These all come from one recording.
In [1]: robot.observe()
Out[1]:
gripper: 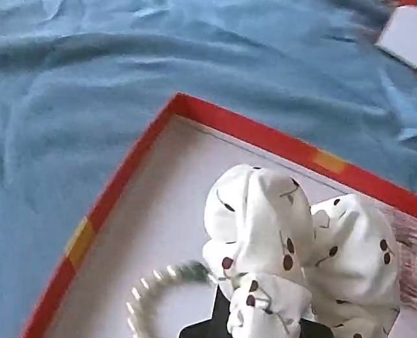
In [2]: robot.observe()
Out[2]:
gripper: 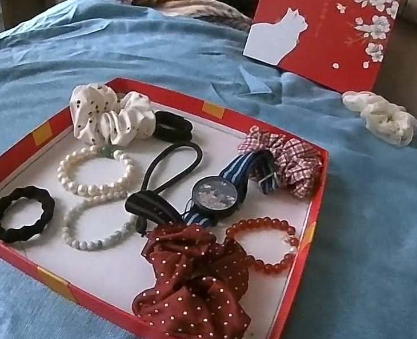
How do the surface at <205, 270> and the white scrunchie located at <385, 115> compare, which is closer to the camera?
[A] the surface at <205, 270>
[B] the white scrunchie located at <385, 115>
A
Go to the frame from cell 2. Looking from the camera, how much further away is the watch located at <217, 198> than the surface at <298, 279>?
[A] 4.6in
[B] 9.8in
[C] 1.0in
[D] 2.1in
D
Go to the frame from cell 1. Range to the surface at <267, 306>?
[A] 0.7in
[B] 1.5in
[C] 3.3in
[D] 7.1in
C
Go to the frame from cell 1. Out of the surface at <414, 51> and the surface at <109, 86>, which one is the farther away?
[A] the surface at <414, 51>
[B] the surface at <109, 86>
A
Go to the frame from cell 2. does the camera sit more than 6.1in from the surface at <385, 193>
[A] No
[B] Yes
B
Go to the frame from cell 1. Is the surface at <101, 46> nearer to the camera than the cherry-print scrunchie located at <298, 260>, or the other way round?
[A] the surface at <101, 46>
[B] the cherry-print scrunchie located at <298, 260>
B
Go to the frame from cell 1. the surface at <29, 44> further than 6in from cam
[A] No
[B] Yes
B
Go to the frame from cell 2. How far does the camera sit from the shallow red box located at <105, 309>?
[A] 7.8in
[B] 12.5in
A
